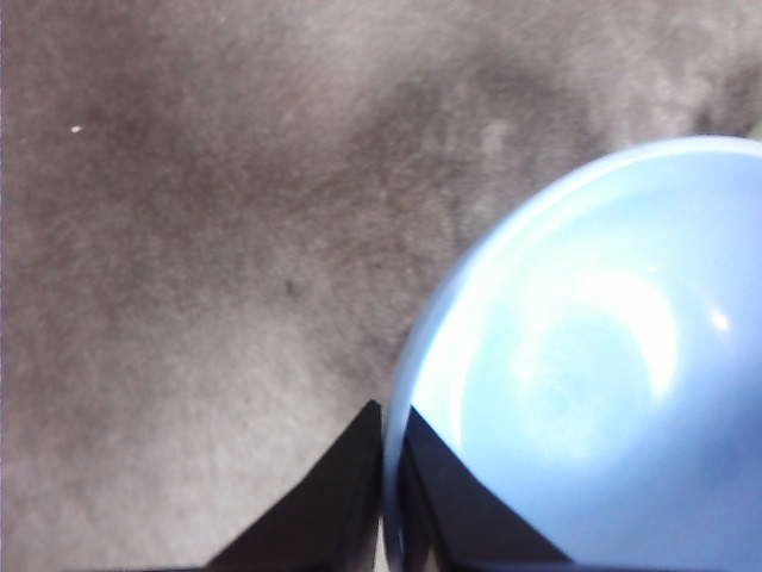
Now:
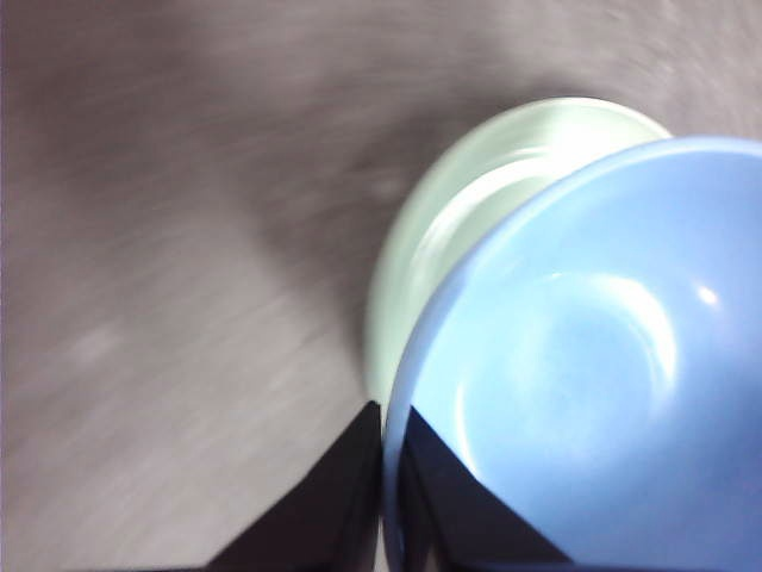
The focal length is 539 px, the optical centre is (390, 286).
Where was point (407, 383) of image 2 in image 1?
moved
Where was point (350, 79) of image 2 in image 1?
[729, 0]
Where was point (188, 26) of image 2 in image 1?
out of view
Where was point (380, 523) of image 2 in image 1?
on the gripper
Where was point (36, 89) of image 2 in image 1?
out of view
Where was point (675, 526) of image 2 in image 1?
out of view
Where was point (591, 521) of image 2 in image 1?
out of view
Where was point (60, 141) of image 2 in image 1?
out of view
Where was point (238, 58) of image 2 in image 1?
out of view
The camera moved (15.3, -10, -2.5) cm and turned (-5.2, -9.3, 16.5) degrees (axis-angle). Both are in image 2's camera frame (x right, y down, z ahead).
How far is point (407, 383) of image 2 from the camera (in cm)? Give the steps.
Same point in image 1: it moved, so can't triangulate
Estimated depth ≈ 11.8 cm
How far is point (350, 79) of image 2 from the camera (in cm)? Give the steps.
Same point in image 1: (729, 0)
Lens distortion: small
Corrected for the turn = (729, 0) rotated by (5.2, 9.3, -16.5) degrees = (767, -222)
Parallax in x = 767 − 350 = 417 px
Pixels from centre = 767 − 390 = 377 px
Depth = (focal length × move right − pixels from centre × move ahead) / parallax = (539 × 15.3 − 377 × (-2.5)) / 417 = (8246.7 − (-942.5)) / 417 = 9189.2 / 417 = 22.0 cm
